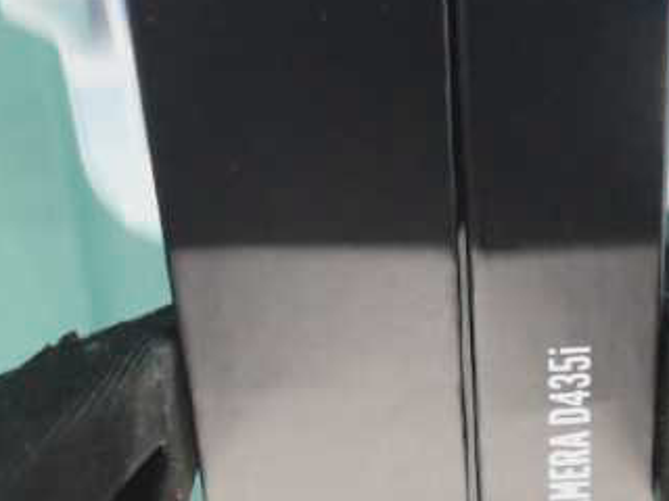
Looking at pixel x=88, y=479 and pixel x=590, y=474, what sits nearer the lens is pixel x=88, y=479.
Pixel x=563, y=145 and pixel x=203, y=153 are 4cm apart.
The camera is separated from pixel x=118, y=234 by 46cm.
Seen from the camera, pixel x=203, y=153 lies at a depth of 14cm.
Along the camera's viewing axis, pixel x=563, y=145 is 14cm out.
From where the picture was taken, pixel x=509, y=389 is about 15cm away.
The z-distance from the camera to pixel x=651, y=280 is 14cm.
